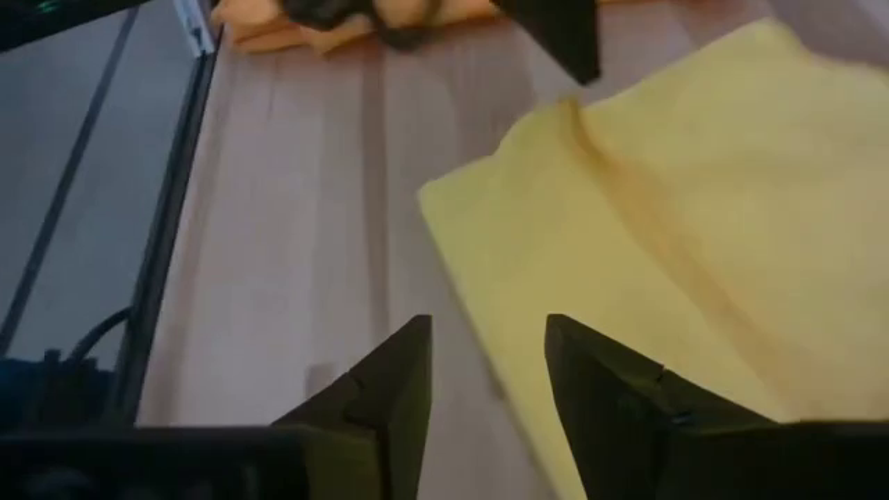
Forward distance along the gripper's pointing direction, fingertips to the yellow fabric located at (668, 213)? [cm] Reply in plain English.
In the gripper's forward direction, the gap from the tips to the yellow fabric located at (668, 213) measures 10.3 cm.
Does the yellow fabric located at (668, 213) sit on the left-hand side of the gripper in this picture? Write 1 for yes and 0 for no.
0
